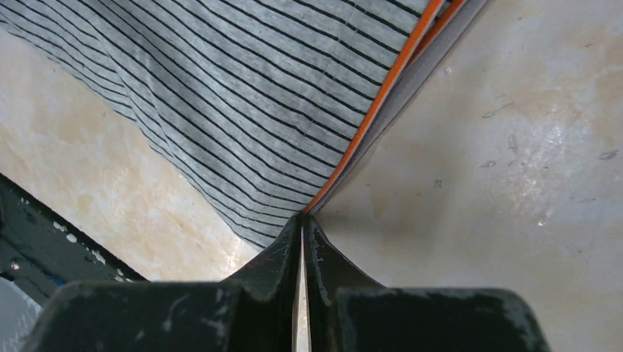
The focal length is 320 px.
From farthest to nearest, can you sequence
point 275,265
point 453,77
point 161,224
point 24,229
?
point 24,229 > point 161,224 > point 453,77 > point 275,265

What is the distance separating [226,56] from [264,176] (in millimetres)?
52

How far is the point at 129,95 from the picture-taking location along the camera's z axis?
0.16 m

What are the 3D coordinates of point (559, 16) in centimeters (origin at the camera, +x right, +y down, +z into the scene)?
(7.3, -4.8, 9.2)

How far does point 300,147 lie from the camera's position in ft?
0.42

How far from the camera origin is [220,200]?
6.18 inches

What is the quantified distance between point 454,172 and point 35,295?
1.266 ft

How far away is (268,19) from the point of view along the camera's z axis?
121 mm

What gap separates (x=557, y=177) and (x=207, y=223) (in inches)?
6.44

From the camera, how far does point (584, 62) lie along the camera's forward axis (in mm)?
93

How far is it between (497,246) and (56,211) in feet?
1.01

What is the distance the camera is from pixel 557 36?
94 millimetres

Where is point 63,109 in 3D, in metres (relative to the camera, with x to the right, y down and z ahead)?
(-0.165, -0.046, 0.209)

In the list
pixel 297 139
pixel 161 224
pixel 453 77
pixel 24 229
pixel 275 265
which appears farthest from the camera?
pixel 24 229

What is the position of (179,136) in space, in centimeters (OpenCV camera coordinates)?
(-6.2, -2.0, 14.8)

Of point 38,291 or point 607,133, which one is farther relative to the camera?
point 38,291

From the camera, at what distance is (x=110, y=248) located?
9.27 inches

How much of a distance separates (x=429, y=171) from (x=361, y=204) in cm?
3.2

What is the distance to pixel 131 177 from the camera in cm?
19.9

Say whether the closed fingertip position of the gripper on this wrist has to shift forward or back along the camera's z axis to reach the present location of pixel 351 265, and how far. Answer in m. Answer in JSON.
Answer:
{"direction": "back", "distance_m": 0.061}

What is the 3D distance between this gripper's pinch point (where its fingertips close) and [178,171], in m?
0.08

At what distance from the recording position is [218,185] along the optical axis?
15.2 cm

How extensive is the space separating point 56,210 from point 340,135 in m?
0.26

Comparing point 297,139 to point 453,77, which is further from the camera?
point 297,139

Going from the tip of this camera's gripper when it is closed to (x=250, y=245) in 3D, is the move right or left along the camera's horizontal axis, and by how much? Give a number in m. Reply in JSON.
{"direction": "left", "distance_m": 0.029}

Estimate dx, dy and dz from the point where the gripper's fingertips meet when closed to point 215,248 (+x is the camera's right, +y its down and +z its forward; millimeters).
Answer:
(-52, 21, 37)

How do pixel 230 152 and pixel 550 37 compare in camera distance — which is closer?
pixel 550 37
